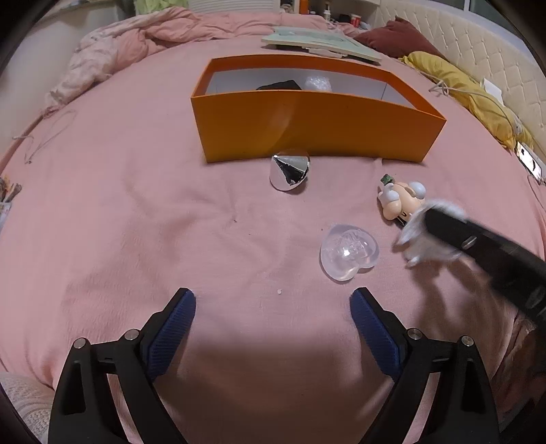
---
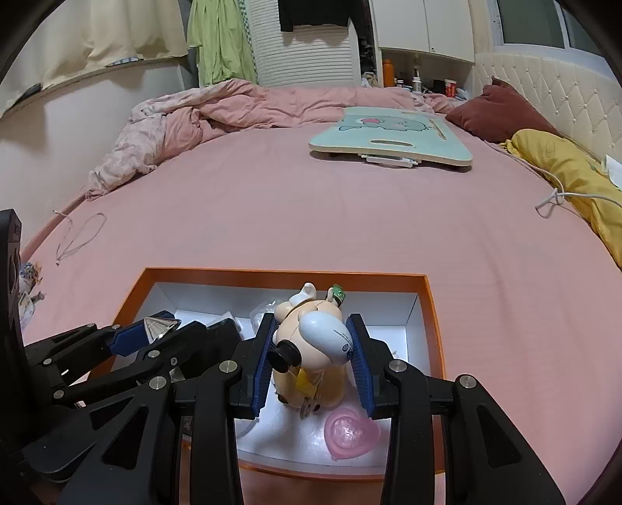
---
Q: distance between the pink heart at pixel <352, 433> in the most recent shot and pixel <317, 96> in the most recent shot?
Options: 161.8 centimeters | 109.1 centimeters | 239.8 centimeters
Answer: 109.1 centimeters
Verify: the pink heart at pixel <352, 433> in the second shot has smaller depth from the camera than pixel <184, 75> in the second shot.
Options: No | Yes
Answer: Yes
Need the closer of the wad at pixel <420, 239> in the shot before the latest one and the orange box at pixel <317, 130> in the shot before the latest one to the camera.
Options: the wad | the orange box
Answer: the wad
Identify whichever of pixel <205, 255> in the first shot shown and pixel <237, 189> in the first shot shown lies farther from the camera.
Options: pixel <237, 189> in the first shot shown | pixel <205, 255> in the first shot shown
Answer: pixel <237, 189> in the first shot shown
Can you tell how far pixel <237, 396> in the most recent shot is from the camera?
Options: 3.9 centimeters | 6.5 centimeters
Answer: 6.5 centimeters
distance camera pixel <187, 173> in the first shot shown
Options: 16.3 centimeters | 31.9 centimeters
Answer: 16.3 centimeters
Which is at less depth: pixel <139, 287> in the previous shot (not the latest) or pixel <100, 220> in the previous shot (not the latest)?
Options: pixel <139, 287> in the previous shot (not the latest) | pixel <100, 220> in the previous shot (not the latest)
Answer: pixel <139, 287> in the previous shot (not the latest)
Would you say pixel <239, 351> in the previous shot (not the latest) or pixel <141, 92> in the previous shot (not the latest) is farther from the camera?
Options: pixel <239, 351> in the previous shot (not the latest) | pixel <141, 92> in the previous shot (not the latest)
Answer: pixel <141, 92> in the previous shot (not the latest)
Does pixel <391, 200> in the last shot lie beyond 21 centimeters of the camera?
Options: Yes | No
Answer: Yes
